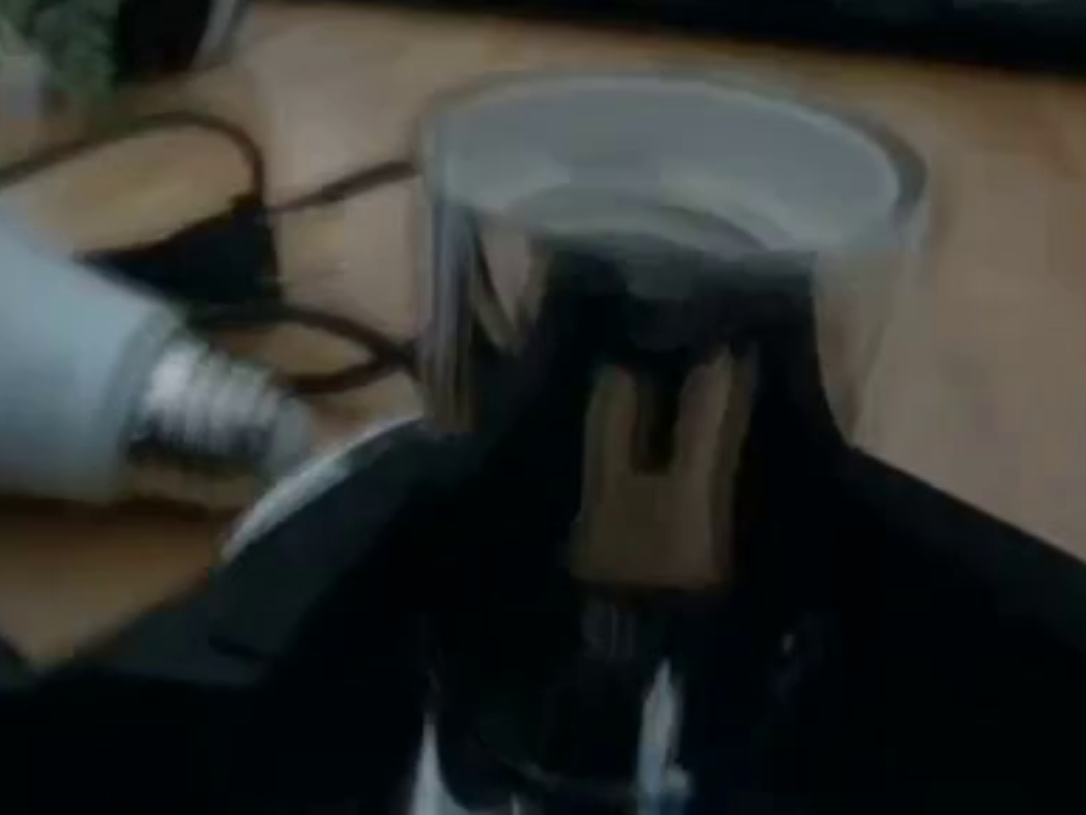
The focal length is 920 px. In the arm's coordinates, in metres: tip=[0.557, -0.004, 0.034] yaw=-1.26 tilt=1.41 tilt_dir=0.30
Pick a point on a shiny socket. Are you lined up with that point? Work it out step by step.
Shiny socket: pixel (653, 336)
Where the gripper would land, going straight down: (587, 675)
Error right in the image: about -0.001 m
Error up in the image: about -0.016 m (measured parallel to the ground, though from here the point appears above the landing spot)
Image right, in the arm's axes = (cos(yaw), sin(yaw)) = (cos(-1.26), sin(-1.26)) = (0.306, -0.952)
Image up, in the arm's axes = (-sin(yaw), cos(yaw)) = (0.952, 0.306)
Move = error right * image right + error up * image up = -0.001 * (0.306, -0.952) + (-0.016) * (0.952, 0.306) = (-0.016, -0.004) m
Target = tip + move = (0.557, -0.004) + (-0.016, -0.004) = (0.541, -0.008) m
Length of the move = sqrt((-0.016)^2 + (-0.004)^2) = 0.016 m
Lined up (within 0.02 m)? 0.016 < 0.02, so yes
